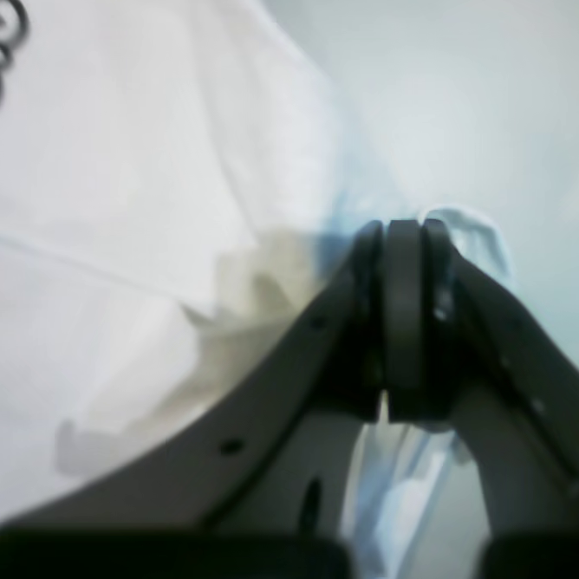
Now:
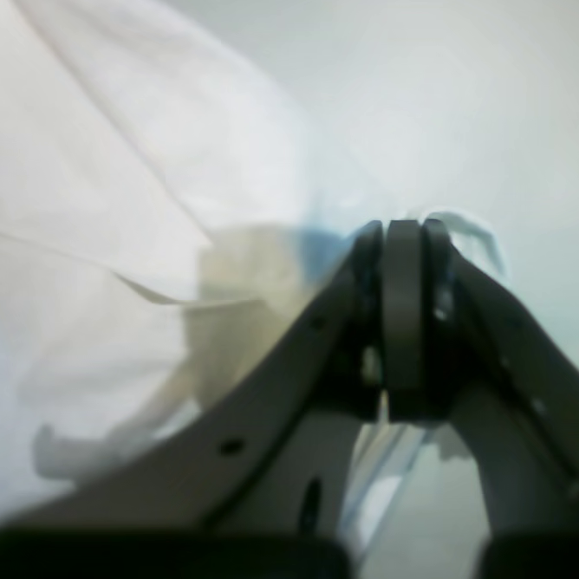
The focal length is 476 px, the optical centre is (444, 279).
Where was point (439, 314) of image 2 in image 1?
on the gripper
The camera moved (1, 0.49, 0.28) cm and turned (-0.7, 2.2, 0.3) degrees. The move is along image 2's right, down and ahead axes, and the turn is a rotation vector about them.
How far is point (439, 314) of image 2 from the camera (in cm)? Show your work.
Match in image 1: it moves with the camera, so can't triangulate
Depth ≈ 9.6 cm
